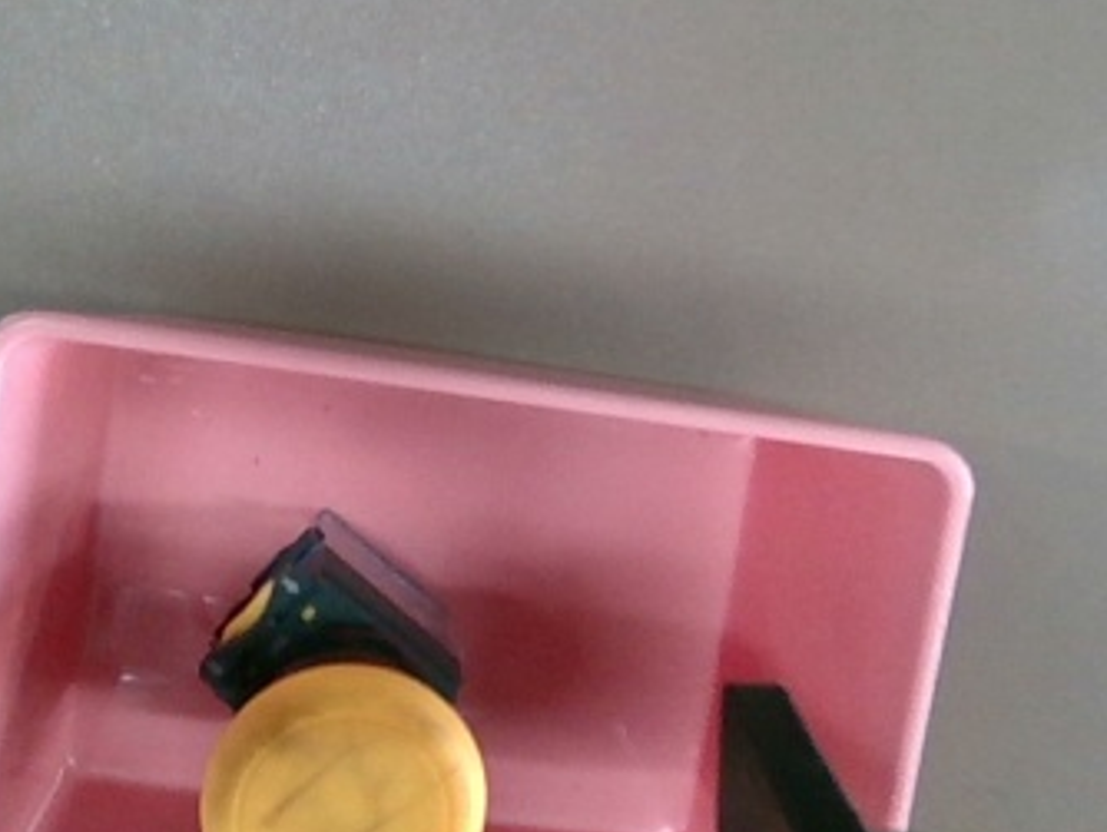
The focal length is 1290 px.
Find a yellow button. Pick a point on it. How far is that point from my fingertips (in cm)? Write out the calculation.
Where the fingertips would meet: at (354, 714), depth ~ 16.4 cm
Yellow button: at (346, 790), depth ~ 17.3 cm
Forward = object depth - fingertip depth = 17.3 - 16.4 = 0.9 cm
Right of the fingertips ~ -0.2 cm
Down from the fingertips ~ 1.4 cm
Distance = sqrt(forward**2 + right**2 + down**2) = sqrt(0.9**2 + (-0.2)**2 + 1.4**2) = 1.7 cm
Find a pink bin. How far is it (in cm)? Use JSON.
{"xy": [634, 555], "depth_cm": 25.6}
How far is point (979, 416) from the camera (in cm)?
26.1
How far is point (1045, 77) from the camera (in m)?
0.258
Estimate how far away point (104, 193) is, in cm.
24.2
